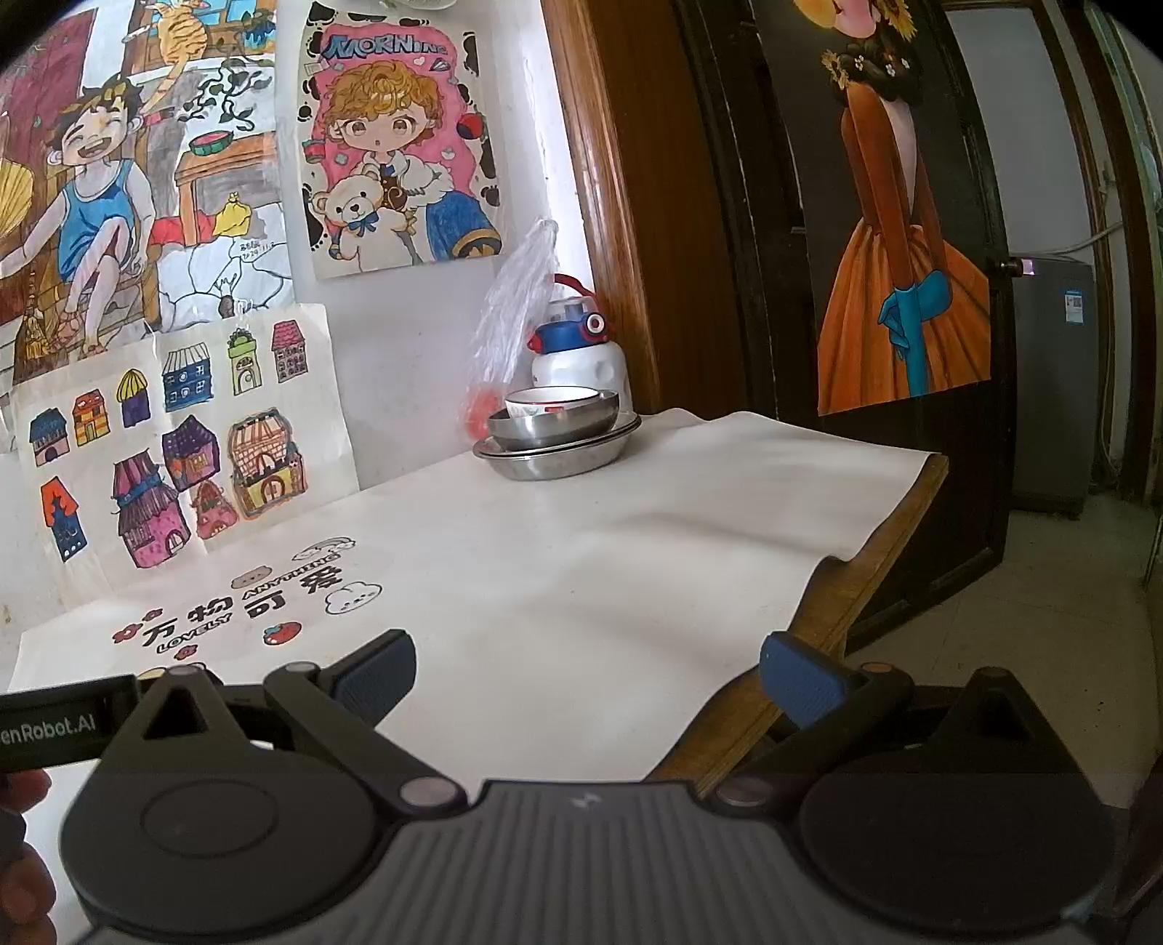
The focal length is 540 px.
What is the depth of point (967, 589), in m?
1.181
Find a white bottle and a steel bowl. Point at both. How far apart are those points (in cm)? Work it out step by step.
White bottle: at (575, 349), depth ≈ 59.1 cm
Steel bowl: at (583, 421), depth ≈ 46.6 cm
Gap in the image plane ≈ 10.4 cm
Depth gap = 59.1 - 46.6 = 12.5 cm
Straight-line distance = √(gap in the image plane² + depth gap²) = √(10.4² + 12.5²) = 16.3 cm
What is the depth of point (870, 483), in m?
0.351
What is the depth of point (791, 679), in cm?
9.9
